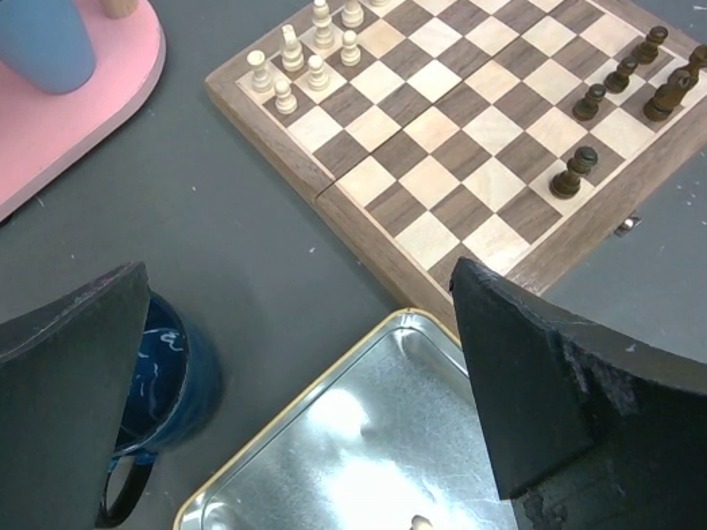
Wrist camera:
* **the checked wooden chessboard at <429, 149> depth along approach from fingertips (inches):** 7.4
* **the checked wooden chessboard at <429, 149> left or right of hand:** right
